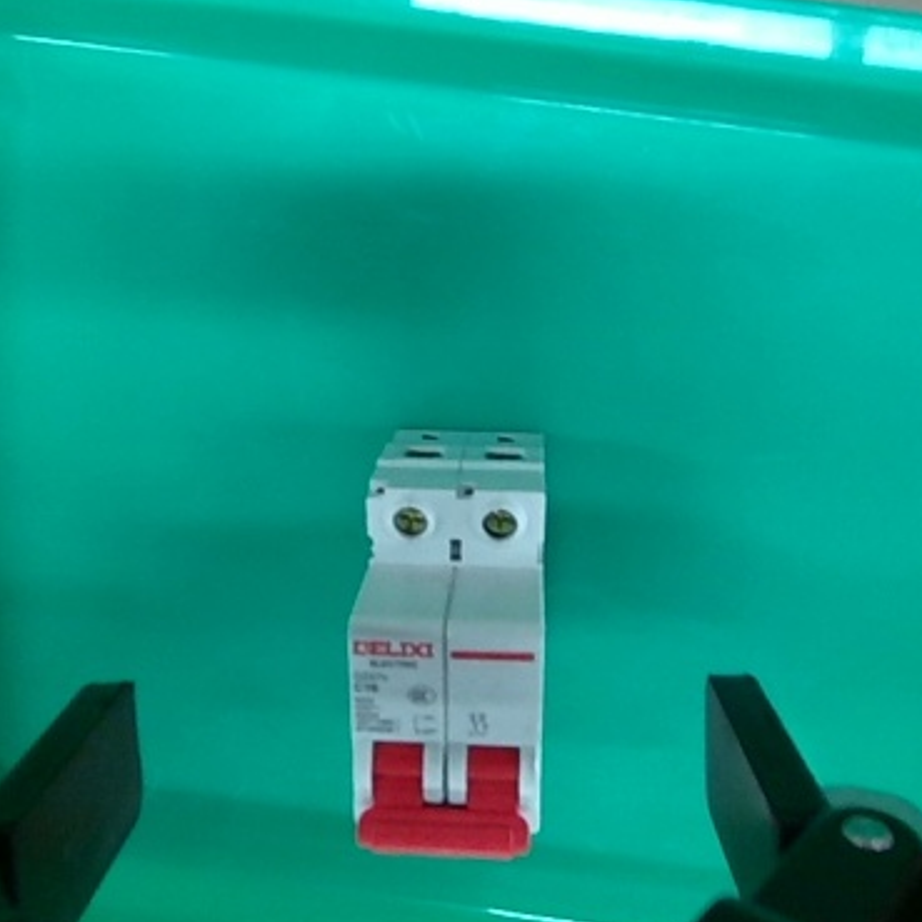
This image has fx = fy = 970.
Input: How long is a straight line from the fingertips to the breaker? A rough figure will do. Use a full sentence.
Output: The breaker lies roughly 1 cm from the fingertips.
